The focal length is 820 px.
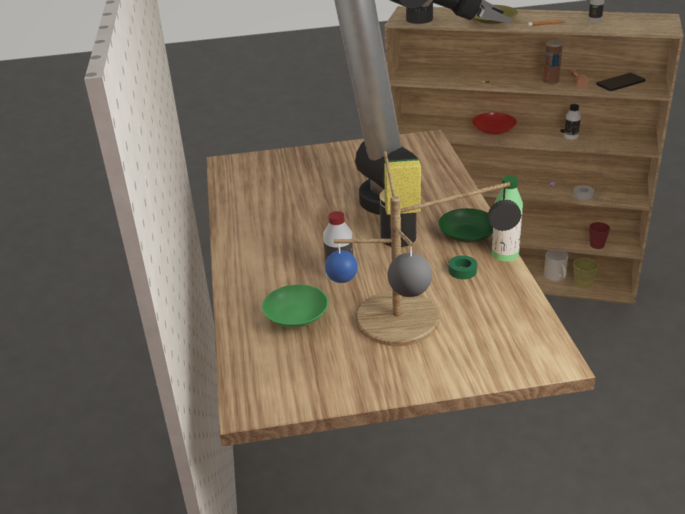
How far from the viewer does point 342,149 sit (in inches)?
81.92

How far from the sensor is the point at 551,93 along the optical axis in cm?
263.5

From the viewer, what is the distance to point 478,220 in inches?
68.63

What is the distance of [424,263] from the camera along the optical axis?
1.211m

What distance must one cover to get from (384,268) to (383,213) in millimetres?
115

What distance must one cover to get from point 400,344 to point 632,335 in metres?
1.685

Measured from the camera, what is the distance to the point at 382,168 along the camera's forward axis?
5.692 feet

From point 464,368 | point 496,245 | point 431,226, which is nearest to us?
point 464,368

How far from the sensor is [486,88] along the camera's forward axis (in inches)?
105.87

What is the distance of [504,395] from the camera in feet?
4.368

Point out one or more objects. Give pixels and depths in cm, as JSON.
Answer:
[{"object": "ball", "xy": [409, 275], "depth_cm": 119.7}, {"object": "cap", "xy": [504, 215], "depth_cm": 137.2}]

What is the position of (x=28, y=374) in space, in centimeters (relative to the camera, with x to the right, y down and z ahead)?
(-108.4, 40.5, 284.0)

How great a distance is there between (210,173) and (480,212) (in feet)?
2.233

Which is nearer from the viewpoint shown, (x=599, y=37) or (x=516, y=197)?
(x=516, y=197)

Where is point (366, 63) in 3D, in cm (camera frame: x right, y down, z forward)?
(4.7, -37.8, 161.0)

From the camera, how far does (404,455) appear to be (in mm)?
2442

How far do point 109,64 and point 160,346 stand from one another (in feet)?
1.287

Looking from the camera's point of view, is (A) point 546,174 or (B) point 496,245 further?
(A) point 546,174
